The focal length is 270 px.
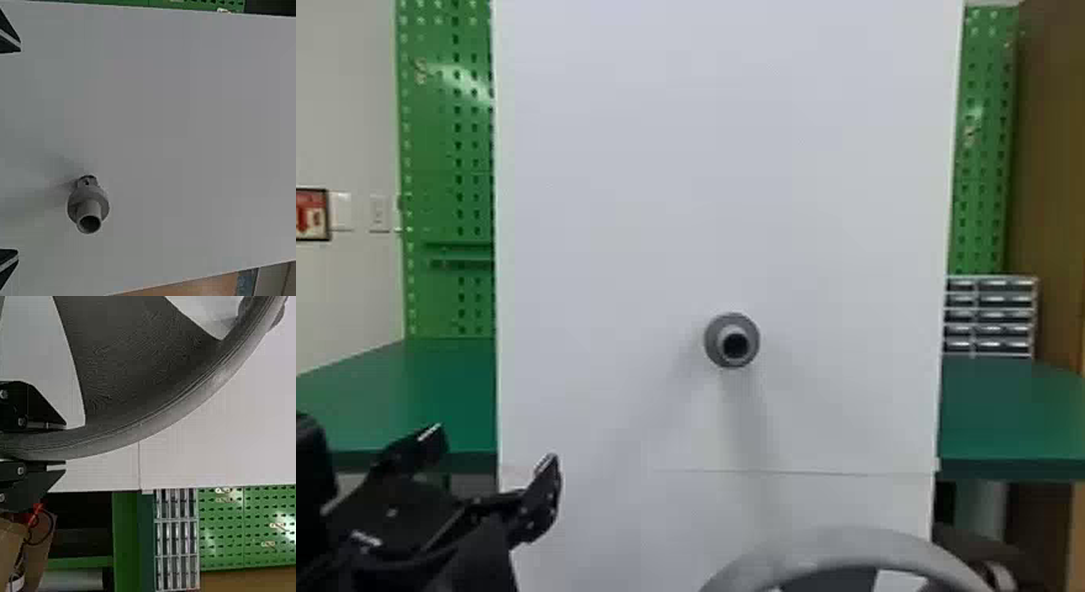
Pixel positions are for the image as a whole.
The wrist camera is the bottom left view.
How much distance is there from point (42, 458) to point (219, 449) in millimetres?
388

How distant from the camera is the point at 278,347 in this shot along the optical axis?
471mm

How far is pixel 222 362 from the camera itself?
0.389 ft

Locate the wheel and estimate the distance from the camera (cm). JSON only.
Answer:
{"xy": [120, 428], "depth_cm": 12.7}

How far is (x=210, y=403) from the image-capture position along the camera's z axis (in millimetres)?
475

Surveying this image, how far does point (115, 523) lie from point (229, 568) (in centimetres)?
99.0

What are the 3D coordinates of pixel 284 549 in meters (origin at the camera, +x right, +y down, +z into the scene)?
(0.716, 0.555, 1.326)

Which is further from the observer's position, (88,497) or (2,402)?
(88,497)

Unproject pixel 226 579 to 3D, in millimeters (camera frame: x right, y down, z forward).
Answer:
(380, 655, 1248)

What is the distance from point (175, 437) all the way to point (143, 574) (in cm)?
26.3

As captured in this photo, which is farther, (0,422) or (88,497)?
(88,497)

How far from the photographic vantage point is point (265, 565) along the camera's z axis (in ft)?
4.355

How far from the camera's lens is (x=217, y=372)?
0.119m

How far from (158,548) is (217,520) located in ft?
1.136

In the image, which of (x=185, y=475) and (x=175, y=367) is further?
(x=185, y=475)

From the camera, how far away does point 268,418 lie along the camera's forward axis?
0.475m

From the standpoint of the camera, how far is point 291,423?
47.5cm

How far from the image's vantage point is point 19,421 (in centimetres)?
12.7
